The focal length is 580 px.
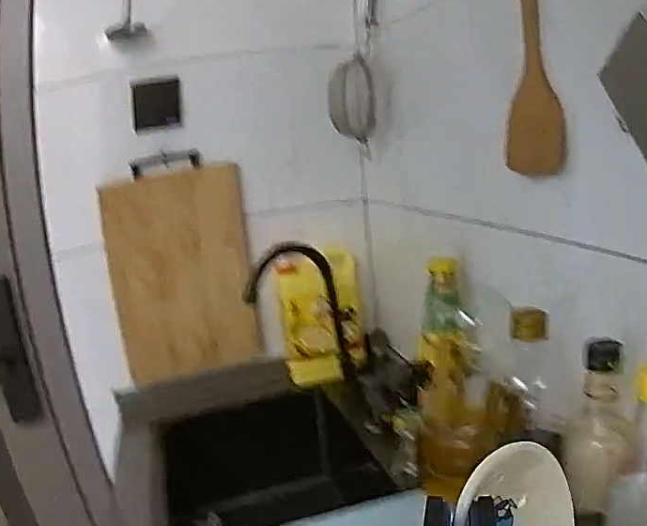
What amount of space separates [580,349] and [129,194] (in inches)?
30.66

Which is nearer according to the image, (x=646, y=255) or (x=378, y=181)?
(x=646, y=255)

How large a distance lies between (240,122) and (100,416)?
59.8 cm

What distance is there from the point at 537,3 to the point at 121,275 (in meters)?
0.79

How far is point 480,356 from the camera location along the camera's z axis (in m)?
0.56

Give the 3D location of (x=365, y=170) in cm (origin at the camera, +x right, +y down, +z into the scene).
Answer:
(7.5, -17.5, 109.0)

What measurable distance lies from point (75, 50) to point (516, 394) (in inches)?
36.24

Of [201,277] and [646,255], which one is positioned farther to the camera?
[201,277]

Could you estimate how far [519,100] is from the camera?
0.56 meters

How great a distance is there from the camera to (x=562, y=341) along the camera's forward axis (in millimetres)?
553

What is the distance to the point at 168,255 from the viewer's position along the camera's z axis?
101.4cm

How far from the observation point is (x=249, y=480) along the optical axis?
1026 mm

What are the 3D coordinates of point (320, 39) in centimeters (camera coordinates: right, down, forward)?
(-2.3, -41.6, 103.5)

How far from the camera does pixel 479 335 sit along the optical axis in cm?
57.3

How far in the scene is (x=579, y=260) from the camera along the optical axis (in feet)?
1.68

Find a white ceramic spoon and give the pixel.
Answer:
(518, 505)

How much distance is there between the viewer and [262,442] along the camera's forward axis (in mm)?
1029

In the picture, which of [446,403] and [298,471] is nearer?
[446,403]
